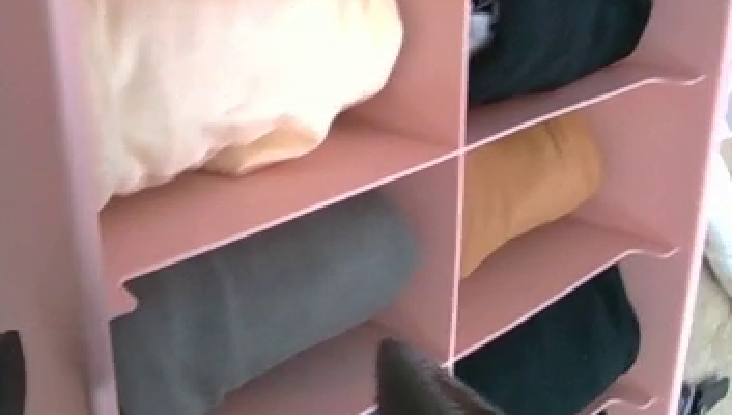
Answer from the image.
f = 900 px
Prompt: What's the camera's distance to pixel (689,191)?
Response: 31.3 cm.

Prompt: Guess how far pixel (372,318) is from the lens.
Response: 24.5 cm.

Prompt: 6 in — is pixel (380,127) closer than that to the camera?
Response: No.

